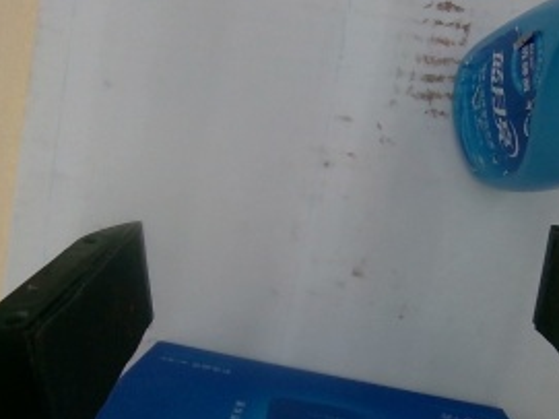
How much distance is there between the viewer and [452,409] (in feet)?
0.938

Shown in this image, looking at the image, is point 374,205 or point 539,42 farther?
point 374,205

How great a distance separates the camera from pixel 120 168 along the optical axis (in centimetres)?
30.8

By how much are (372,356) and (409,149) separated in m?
0.142

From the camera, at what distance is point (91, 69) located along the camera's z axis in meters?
0.305

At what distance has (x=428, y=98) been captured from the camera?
0.286 metres

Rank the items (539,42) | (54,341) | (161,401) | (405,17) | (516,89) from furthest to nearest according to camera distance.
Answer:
1. (405,17)
2. (161,401)
3. (516,89)
4. (539,42)
5. (54,341)

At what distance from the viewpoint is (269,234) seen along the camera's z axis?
303 mm

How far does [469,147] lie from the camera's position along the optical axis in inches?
10.26

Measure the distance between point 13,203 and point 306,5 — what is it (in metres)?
0.241

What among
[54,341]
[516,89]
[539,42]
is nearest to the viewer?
[54,341]

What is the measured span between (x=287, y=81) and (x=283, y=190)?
71mm

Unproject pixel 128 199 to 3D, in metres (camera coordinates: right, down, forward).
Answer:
(-0.102, -0.007, 0.310)

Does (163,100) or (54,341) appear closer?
(54,341)

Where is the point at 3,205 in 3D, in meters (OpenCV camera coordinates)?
(-0.193, -0.003, 0.319)

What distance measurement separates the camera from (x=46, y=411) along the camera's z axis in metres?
0.064

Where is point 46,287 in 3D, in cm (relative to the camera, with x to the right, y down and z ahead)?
(-3.6, 1.2, 7.1)

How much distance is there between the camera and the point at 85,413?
0.243 feet

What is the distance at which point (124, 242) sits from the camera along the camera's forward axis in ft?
0.292

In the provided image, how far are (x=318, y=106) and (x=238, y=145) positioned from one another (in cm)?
5.9

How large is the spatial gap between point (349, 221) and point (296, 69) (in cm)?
10.6

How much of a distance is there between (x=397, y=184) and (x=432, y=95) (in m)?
0.061

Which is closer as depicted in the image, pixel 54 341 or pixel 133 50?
pixel 54 341
